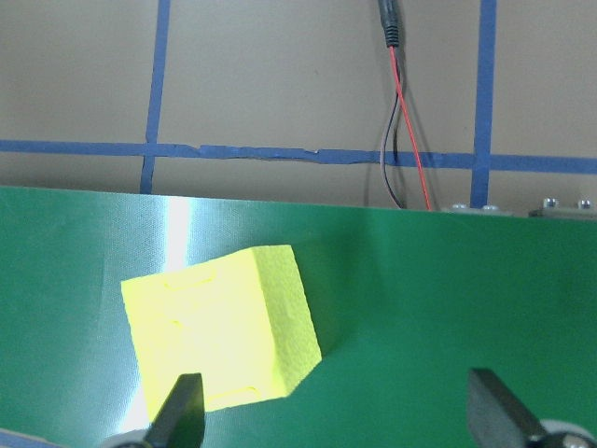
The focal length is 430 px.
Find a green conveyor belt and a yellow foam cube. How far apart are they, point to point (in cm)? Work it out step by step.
Green conveyor belt: pixel (448, 300), depth ≈ 20.3 cm
Yellow foam cube: pixel (223, 329), depth ≈ 16.9 cm
Gap across the image ≈ 10.0 cm
Depth gap = 20.3 − 16.9 = 3.4 cm
Straight-line distance = √(gap across the image² + depth gap²) = √(10.0² + 3.4²) = 10.6 cm
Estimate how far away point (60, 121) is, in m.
0.36
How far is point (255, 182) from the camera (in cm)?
30.9
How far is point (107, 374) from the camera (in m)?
0.24
